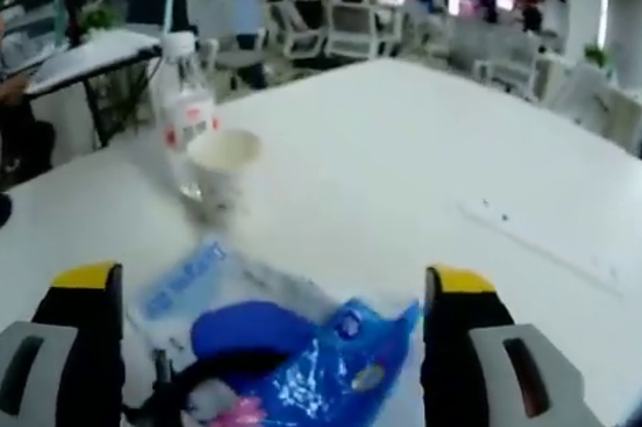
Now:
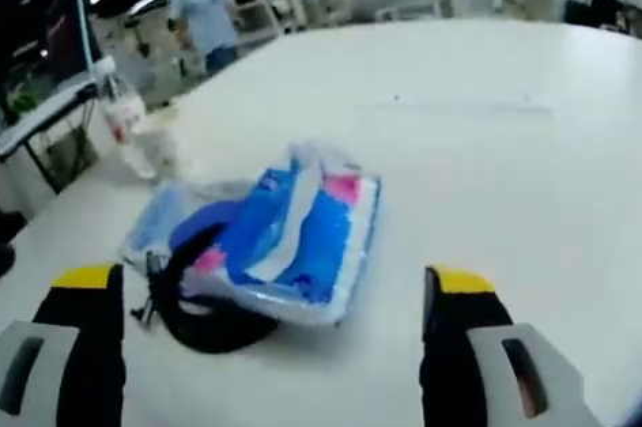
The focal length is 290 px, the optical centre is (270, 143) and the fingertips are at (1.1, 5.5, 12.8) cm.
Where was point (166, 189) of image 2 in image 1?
[209, 246]
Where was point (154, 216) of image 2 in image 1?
[183, 278]
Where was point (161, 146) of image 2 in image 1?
[219, 189]
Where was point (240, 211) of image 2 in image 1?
[298, 347]
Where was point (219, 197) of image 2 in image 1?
[274, 297]
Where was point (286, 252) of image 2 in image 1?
out of view
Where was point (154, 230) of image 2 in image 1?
[177, 298]
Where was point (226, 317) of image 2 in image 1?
out of view
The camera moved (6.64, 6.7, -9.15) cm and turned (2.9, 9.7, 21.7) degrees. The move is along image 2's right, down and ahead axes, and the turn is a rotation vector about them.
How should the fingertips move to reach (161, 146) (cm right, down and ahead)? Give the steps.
In image 1: (219, 189)
Lens distortion: small
Corrected for the turn = (219, 189) rotated by (-2.9, -9.7, -21.7) degrees = (192, 232)
Parallax in y = 232 − 146 = 86 px
Pixels from centre = 232 − 143 = 89 px
Depth = (focal length × move down − pixels from centre × move ahead) / parallax = (290 × 6.7 − 89 × (-9.15)) / 86 = (1943 − (-814.35)) / 86 = 2757.35 / 86 = 32.1 cm
Right of the camera ≈ -12.7 cm
Down from the camera ≈ 0.3 cm
Offset = (right, down, depth) − fingertips = (-12.7, 0.3, 32.1) − (1.1, 5.5, 12.8) = (-13.8, -5.2, 19.3) cm
Between the fingers? no
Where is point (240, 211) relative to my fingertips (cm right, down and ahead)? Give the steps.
In image 1: (298, 347)
Lens distortion: too large to triangulate
Depth ≈ 22.5 cm
Right of the camera = (x − centre x) × depth / focal length = (240 − 270) × 22.5 / 290 = -2.3 cm
Down from the camera = (y − centre y) × depth / focal length = (211 − 143) × 22.5 / 290 = 5.3 cm
Offset = (right, down, depth) − fingertips = (-2.3, 5.3, 22.5) − (1.1, 5.5, 12.8) = (-3.4, -0.2, 9.7) cm
Between the fingers? no
